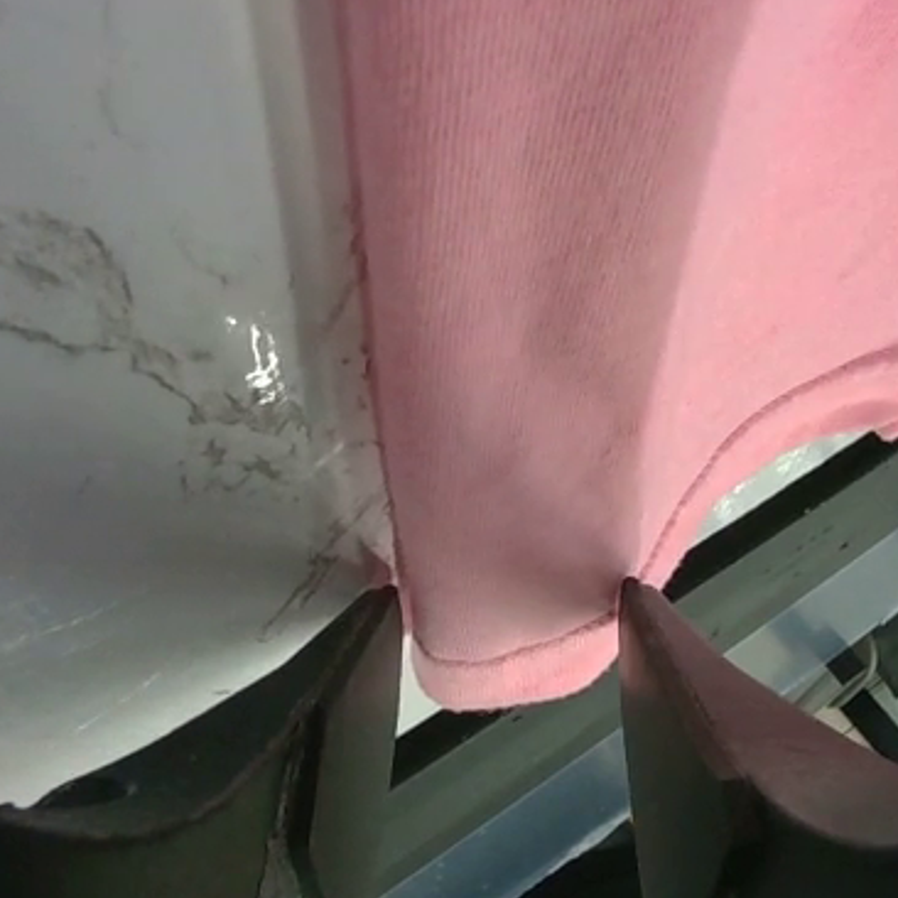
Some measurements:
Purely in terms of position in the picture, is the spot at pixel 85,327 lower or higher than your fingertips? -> higher
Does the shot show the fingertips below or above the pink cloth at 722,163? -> below
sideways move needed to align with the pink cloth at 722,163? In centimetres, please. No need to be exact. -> 2 centimetres right
